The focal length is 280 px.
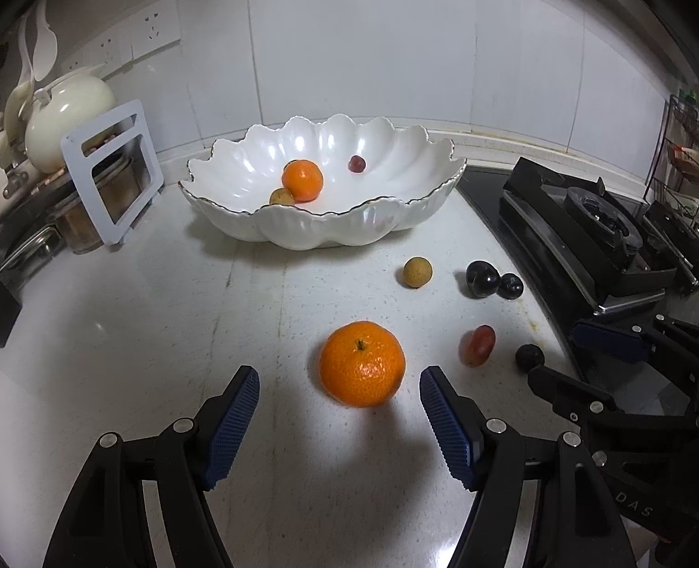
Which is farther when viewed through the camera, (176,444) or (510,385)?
(510,385)

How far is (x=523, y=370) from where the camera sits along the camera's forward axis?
0.156 m

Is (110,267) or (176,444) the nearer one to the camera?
(176,444)

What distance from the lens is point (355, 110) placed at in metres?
0.374

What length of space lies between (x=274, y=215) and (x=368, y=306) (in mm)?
90

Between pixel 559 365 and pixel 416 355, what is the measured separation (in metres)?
0.113

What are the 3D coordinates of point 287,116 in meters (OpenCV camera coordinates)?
(-0.092, -0.257, 0.369)

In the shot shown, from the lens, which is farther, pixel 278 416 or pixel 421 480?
pixel 278 416

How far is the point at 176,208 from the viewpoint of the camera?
32.7 cm

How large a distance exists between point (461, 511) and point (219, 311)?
8.27 inches

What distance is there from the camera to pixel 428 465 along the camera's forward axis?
12.3 cm

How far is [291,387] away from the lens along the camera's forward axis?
0.158m

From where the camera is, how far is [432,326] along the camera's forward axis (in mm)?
187

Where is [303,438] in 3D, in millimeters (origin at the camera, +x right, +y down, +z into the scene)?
(-24, 84, 135)

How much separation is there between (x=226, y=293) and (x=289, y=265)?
0.191ft

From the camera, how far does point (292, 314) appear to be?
197 mm

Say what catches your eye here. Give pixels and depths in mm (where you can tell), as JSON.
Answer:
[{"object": "white rack", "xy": [77, 163]}, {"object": "white scalloped bowl", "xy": [343, 219], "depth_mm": 176}, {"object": "mandarin", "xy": [302, 180], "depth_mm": 265}, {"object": "cream teapot", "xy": [67, 115]}]

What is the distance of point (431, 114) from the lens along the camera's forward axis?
0.384 m
